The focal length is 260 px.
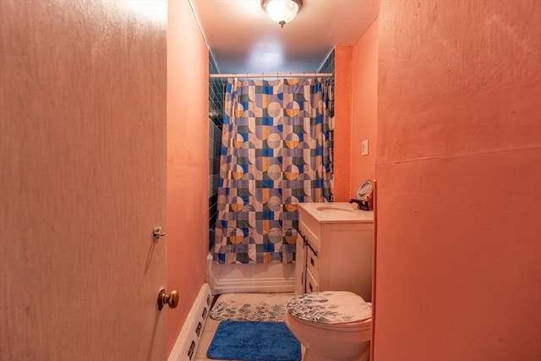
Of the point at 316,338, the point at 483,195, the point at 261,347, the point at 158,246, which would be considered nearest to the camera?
the point at 483,195

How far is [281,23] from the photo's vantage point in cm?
171

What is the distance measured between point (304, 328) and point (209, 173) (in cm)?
153

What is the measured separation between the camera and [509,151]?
37 cm

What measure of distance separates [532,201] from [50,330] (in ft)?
2.15

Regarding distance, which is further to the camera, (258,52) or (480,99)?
(258,52)

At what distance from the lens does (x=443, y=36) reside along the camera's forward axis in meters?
0.50

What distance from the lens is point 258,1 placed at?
66.1 inches

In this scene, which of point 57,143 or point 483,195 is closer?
point 57,143

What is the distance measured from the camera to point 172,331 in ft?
4.41

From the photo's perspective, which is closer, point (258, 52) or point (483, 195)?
point (483, 195)

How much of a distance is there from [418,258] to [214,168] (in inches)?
85.6

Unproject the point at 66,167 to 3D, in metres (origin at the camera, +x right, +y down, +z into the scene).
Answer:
(-0.29, -0.02, 0.36)

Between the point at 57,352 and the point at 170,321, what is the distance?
1.09m

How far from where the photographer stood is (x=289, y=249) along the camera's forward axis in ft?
7.85

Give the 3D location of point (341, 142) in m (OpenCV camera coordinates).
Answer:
(0.64, -0.34, 2.31)

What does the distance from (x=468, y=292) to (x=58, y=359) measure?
63 centimetres

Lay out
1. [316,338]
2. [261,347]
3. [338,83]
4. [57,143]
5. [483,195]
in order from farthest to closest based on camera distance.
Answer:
[338,83] > [261,347] > [316,338] > [483,195] > [57,143]

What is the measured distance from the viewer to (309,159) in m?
2.36

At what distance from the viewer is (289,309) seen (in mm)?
1239

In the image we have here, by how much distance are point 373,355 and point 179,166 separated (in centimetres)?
123

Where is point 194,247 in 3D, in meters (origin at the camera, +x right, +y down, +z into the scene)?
(-0.56, 0.49, 1.89)

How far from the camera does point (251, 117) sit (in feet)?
7.72
